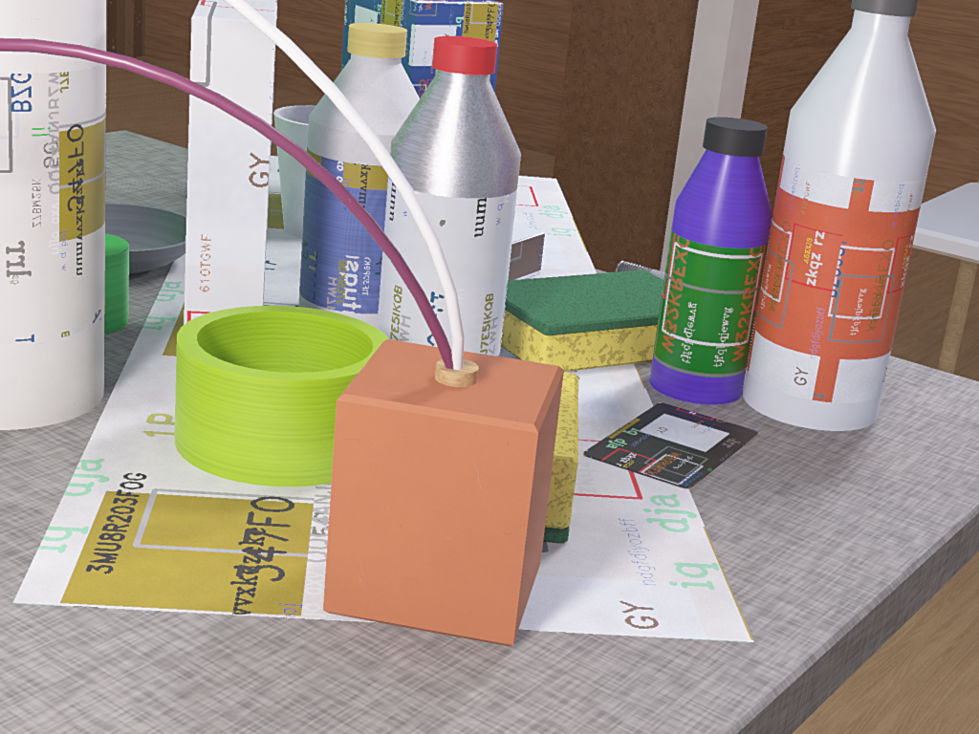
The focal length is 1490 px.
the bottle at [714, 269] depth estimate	73.0 cm
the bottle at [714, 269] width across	4.8 cm
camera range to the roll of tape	60.5 cm
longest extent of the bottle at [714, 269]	14.4 cm
